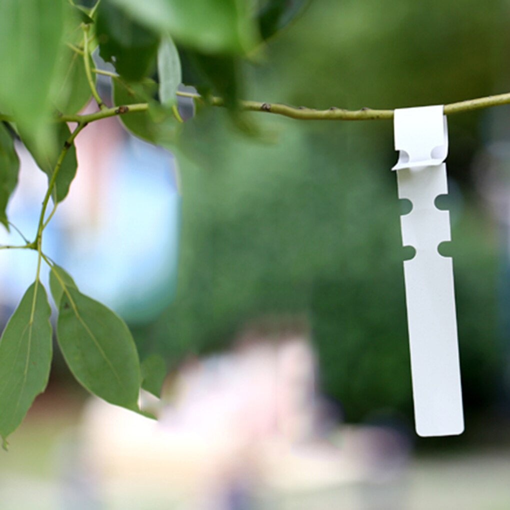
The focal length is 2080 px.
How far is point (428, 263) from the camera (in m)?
0.87
